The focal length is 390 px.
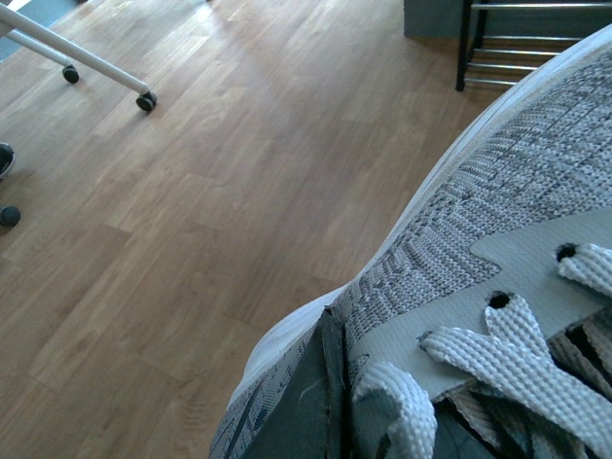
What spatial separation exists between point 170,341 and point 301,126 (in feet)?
1.799

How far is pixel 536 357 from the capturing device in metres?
0.060

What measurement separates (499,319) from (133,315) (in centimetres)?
76.4

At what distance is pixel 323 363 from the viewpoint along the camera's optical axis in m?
0.069

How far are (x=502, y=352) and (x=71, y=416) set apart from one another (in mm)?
765

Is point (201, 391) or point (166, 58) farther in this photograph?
point (166, 58)

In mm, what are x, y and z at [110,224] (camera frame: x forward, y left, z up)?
(888, 449, 12)

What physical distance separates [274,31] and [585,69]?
1.295 meters

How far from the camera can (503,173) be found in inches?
3.32

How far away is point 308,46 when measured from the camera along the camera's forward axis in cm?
113.0

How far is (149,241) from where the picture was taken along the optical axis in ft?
2.701

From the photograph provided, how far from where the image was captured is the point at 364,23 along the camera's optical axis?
1128 millimetres

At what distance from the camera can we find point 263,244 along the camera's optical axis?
73.7 centimetres

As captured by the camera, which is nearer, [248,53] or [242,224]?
[242,224]

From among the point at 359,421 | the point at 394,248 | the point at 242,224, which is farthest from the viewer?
the point at 242,224

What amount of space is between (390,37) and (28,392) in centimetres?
114.7

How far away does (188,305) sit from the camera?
27.66 inches

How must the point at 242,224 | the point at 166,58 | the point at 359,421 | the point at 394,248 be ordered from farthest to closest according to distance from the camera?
the point at 166,58
the point at 242,224
the point at 394,248
the point at 359,421

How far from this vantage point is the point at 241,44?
123.4cm

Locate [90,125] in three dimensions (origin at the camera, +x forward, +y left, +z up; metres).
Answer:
(1.168, 0.648, 0.312)

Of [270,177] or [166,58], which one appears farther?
[166,58]

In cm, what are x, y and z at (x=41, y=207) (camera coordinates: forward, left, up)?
(99.1, 68.1, 5.6)

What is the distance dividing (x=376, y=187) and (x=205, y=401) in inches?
18.65
